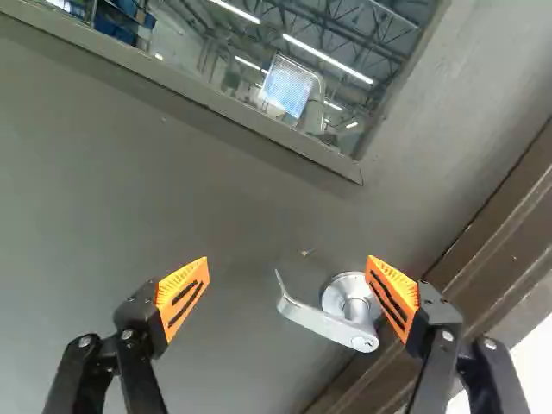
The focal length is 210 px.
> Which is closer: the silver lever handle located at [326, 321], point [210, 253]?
the silver lever handle located at [326, 321]
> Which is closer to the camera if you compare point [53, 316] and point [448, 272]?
point [448, 272]
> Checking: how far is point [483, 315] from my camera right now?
8 in
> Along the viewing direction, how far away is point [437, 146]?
9 in
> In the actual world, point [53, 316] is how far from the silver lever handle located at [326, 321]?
18 in
